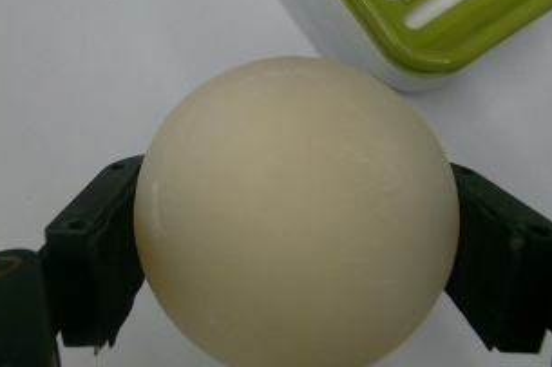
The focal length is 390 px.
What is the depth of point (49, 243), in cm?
6.4
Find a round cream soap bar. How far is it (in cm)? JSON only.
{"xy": [297, 208], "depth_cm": 6.9}
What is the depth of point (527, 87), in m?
0.18
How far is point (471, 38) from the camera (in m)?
0.15
